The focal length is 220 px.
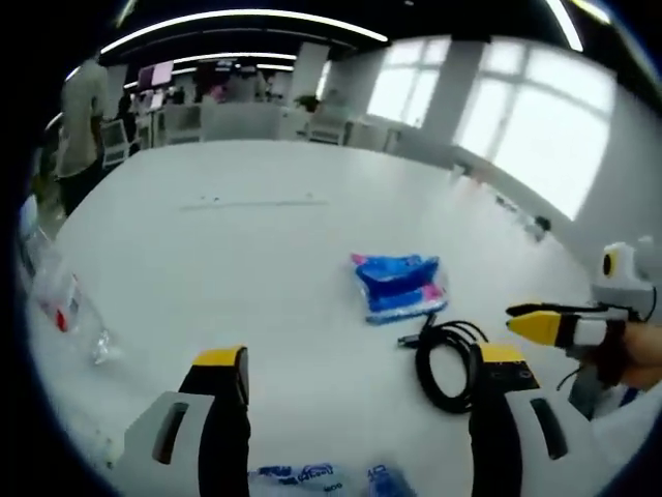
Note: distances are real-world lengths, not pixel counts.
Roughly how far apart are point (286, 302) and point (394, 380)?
5.65 inches

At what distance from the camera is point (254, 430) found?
12.2 cm

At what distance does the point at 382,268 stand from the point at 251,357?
0.199m

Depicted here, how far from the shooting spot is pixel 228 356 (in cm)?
8.7

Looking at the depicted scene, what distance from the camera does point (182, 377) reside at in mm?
131

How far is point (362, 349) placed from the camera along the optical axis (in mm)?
213

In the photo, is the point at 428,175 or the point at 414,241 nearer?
the point at 414,241

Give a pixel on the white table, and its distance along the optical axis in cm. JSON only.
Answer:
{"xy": [238, 259], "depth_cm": 26.4}

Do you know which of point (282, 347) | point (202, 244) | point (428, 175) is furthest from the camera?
point (428, 175)

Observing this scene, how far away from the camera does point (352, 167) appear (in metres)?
0.702

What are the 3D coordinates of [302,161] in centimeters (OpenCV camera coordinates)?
(-15.9, -29.7, 64.1)

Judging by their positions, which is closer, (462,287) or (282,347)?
(282,347)

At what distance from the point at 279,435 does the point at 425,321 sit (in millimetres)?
213

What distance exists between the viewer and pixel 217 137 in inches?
37.01

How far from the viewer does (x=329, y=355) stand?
0.199m

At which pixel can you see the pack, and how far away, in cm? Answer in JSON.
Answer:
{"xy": [399, 287], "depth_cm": 27.9}

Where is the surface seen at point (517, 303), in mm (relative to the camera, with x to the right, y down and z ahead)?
(328, 97, 340)

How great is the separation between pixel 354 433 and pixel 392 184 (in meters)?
0.648

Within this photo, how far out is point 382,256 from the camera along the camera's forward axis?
34.6cm
